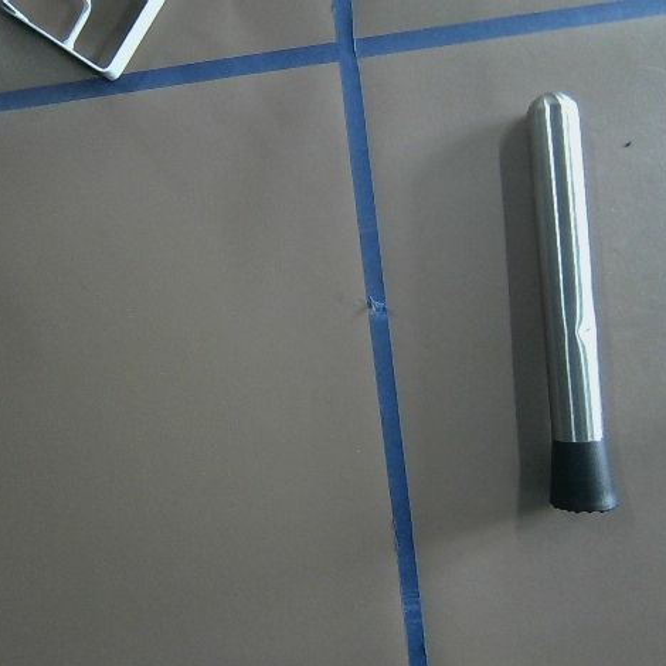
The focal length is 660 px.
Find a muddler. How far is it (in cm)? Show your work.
Location: (568, 298)
Edge pixels: (544, 95), (584, 511)
Size in the image = √((584 − 544)² + (511 − 95)²) = 418 px
Actual size ≈ 20.7 cm
Distance from the camera = focal length × actual size ÷ size in the image = 660 × 20.7 ÷ 418 = 32.7 cm
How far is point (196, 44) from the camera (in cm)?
34.4
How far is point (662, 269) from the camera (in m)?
0.341
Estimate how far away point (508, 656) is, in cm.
36.1
